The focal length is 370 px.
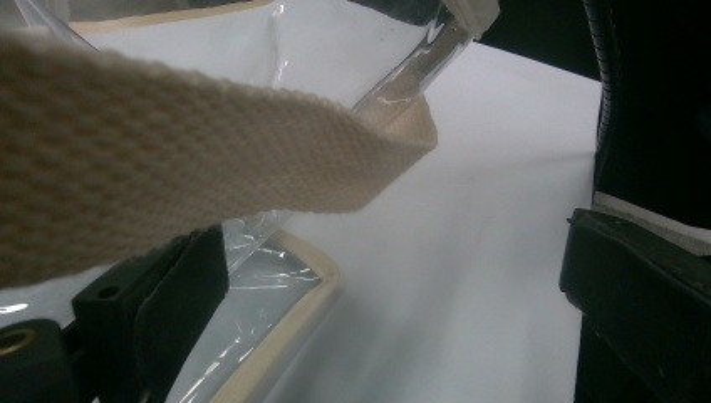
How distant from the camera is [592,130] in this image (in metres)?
0.398

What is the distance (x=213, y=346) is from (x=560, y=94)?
493 mm

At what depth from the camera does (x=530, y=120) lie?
39.0 cm

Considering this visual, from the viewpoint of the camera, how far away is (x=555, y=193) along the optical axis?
290mm

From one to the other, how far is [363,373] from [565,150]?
0.998 feet

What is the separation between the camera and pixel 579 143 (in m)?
0.365

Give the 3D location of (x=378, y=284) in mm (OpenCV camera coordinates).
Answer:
(12, 44, 194)

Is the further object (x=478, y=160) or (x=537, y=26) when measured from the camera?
(x=537, y=26)

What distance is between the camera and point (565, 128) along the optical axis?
388 mm

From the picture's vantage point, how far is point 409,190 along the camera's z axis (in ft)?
0.855

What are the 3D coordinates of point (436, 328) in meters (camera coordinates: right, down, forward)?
(0.040, 0.062, 0.180)

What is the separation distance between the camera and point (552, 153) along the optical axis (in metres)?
0.339

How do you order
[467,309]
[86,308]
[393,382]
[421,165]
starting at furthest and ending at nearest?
[421,165]
[467,309]
[393,382]
[86,308]

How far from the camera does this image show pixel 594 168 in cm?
33.2

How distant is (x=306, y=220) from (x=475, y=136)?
0.197 meters

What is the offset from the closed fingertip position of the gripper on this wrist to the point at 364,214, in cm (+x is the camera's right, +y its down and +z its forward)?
(-0.4, 0.0, 12.1)

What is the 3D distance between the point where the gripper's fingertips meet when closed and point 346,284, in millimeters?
86

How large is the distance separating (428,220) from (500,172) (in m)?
0.101

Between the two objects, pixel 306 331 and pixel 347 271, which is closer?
pixel 306 331

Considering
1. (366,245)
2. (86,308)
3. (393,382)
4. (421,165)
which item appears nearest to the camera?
(86,308)

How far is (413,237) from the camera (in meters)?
0.226

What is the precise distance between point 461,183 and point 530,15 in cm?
77.6

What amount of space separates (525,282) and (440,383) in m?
0.089

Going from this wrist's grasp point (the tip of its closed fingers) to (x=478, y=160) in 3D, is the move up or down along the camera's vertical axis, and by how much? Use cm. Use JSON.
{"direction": "up", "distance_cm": 4.3}

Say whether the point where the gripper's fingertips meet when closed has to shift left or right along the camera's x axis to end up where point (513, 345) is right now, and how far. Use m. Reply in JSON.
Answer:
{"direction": "right", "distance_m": 0.069}

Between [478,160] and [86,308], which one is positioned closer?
[86,308]

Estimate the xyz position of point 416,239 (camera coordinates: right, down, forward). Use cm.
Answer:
(3.7, 2.3, 22.4)
